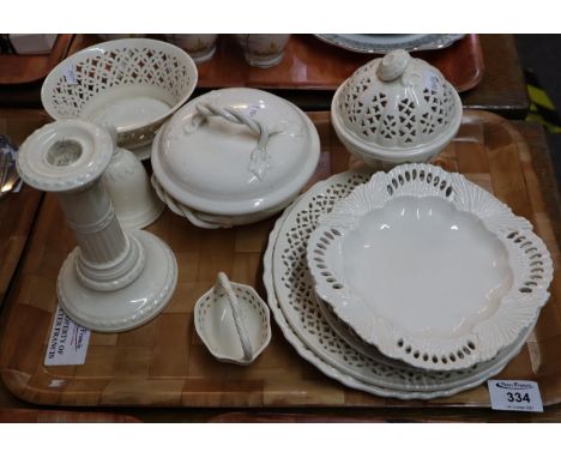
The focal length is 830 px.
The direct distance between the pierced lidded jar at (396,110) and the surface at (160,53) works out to 28cm.
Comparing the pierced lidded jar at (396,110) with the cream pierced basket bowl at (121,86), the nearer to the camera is the pierced lidded jar.
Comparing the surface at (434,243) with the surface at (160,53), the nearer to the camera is the surface at (434,243).
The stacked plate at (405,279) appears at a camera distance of 74cm.
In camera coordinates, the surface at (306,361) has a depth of 72cm.
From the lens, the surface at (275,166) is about 74cm away.
